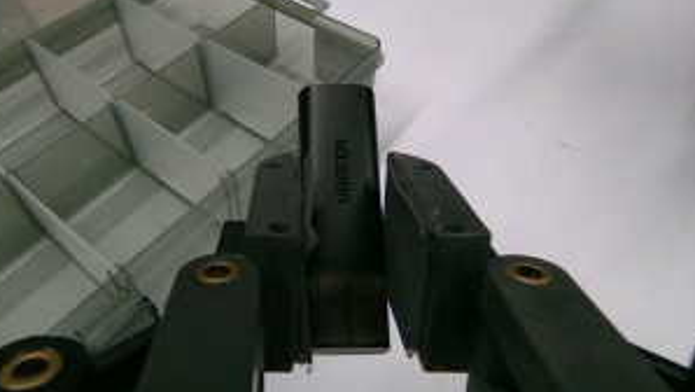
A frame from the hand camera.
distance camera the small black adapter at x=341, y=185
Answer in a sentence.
The small black adapter at x=341, y=185 is at a depth of 9.9cm.

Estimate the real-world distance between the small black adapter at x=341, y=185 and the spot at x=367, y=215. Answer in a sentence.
From the small black adapter at x=341, y=185 to the spot at x=367, y=215 it is 0.8cm.

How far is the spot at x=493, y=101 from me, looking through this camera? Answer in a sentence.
The distance between the lens and the spot at x=493, y=101 is 26.5cm.

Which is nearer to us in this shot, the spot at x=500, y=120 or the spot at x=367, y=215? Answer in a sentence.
In the comparison between the spot at x=500, y=120 and the spot at x=367, y=215, the closer to the camera is the spot at x=367, y=215.

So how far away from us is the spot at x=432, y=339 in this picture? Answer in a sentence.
The distance between the lens and the spot at x=432, y=339 is 8.1cm.

